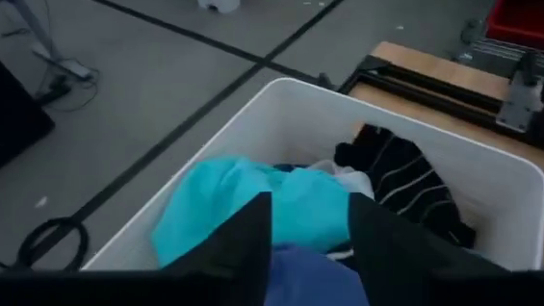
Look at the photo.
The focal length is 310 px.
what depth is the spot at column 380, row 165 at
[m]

0.348 meters

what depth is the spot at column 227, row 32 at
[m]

2.416 meters

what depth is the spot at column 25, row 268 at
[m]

1.328 meters

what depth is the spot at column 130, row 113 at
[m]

1.925 meters

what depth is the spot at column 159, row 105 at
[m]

1.944 meters

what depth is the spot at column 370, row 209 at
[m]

0.088 meters

